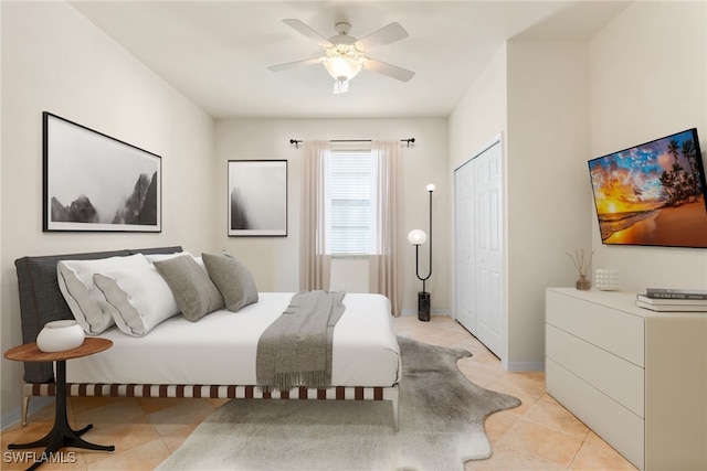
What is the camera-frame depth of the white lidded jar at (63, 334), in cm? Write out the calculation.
Edge pixels: (36, 341), (85, 334)
Physical size parallel to the image plane: about 25.6 cm
Apparent size = sqrt((85 - 36)^2 + (341 - 334)^2) = 49 px
Focal length: about 340 px
Distance = focal length * physical size / apparent size = 340 * 25.6 / 49 = 177.6 cm
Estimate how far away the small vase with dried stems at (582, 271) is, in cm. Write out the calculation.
Edge pixels: (577, 249), (588, 290)
Physical size parallel to the image plane: about 37.1 cm
Apparent size = sqrt((588 - 577)^2 + (290 - 249)^2) = 42 px
Distance = focal length * physical size / apparent size = 340 * 37.1 / 42 = 300.3 cm
